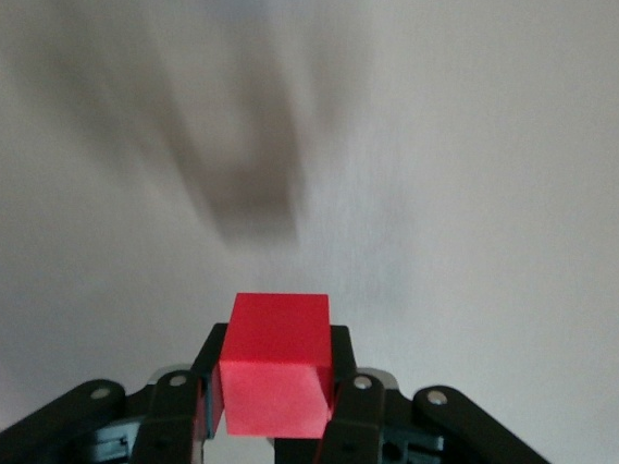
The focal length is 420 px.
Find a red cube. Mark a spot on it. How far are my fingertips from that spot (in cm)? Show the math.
Where the fingertips would meet: at (280, 366), depth ≈ 16.4 cm
Red cube: at (275, 363), depth ≈ 12.6 cm
Ahead = object depth − fingertip depth = 12.6 − 16.4 = -3.8 cm
Right of the fingertips ≈ 0.1 cm
Down from the fingertips ≈ -1.5 cm
Straight-line distance = √(ahead² + right² + down²) = √((-3.8)² + 0.1² + (-1.5)²) = 4.1 cm
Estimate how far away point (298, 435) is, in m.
0.136
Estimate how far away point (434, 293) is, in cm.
23.0
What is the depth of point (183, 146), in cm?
17.8
